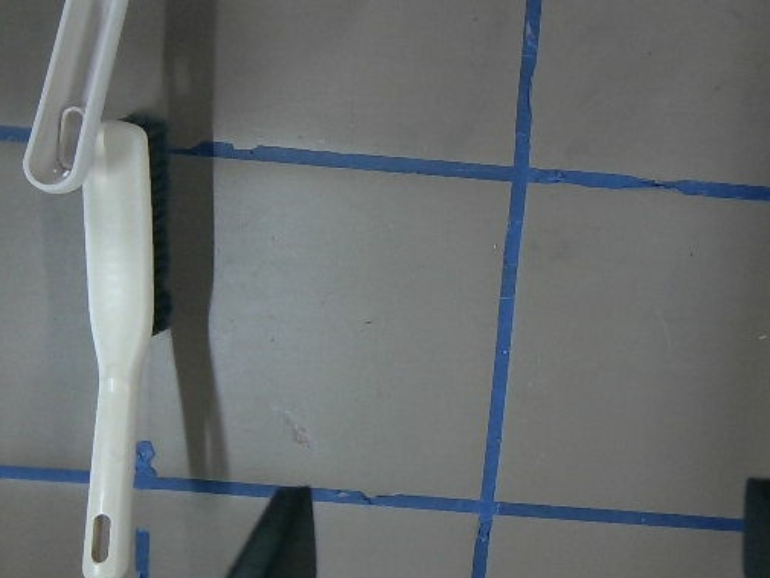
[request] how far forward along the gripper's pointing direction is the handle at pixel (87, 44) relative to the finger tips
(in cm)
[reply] Approximately 24.5cm.
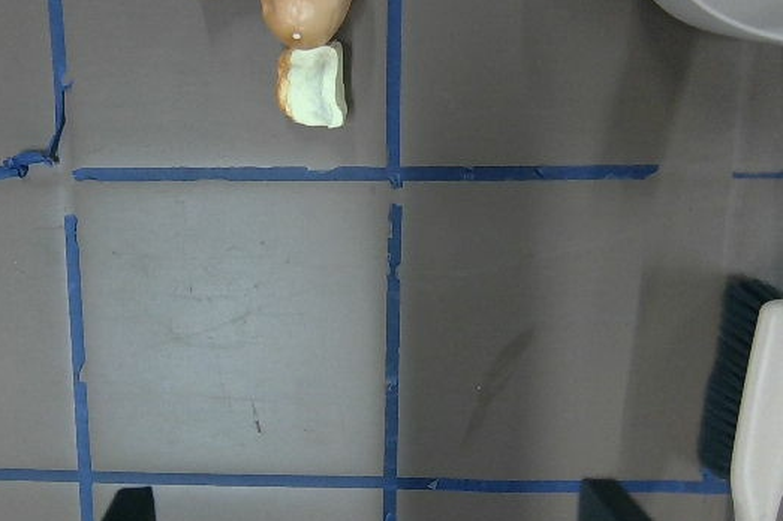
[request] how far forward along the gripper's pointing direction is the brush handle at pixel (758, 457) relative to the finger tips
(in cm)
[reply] Approximately 28.9cm.
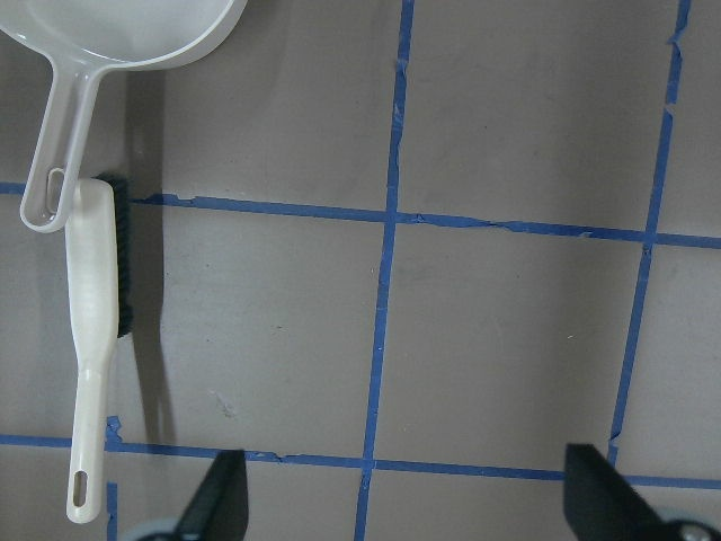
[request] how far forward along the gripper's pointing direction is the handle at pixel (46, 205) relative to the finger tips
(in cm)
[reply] Approximately 23.2cm.
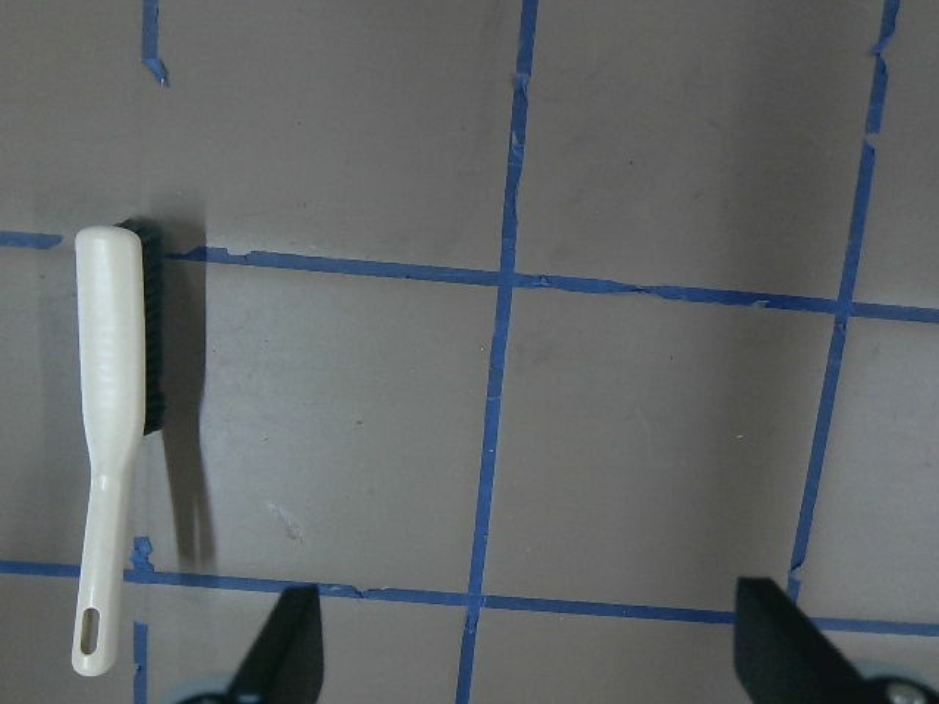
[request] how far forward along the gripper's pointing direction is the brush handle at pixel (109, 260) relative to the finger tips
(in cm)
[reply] Approximately 25.9cm.
